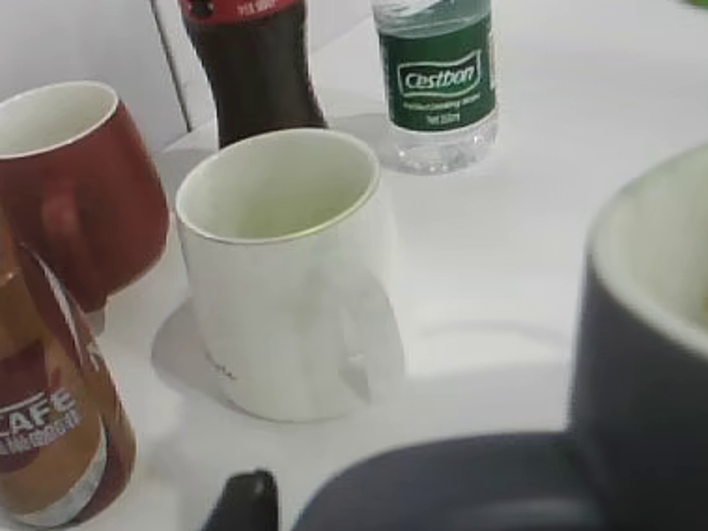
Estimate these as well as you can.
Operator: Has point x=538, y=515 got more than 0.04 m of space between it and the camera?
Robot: yep
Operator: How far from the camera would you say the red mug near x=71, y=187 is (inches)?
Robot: 17 in
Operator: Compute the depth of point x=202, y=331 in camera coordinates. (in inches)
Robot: 14 in
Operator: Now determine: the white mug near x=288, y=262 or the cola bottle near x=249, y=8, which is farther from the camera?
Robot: the cola bottle
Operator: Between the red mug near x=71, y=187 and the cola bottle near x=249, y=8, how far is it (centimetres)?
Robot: 12 cm
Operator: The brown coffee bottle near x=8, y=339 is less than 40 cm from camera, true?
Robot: yep
